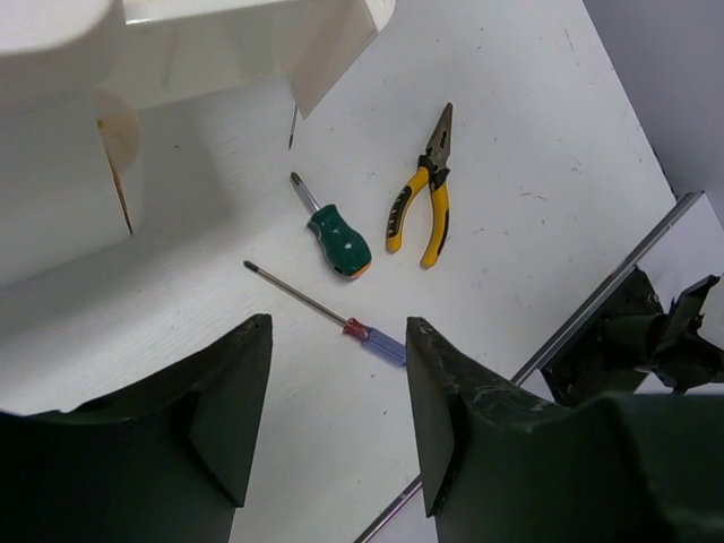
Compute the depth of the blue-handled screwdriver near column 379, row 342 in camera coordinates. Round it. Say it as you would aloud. Thirty-eight centimetres.
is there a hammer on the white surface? No, no hammer there.
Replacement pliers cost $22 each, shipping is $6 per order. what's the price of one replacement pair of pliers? One replacement pair costs $22.
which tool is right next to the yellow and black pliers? The green stubby screwdriver is next to the pliers.
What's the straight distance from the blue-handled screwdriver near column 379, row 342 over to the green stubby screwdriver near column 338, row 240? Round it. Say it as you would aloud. Nine centimetres.
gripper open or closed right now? Open.
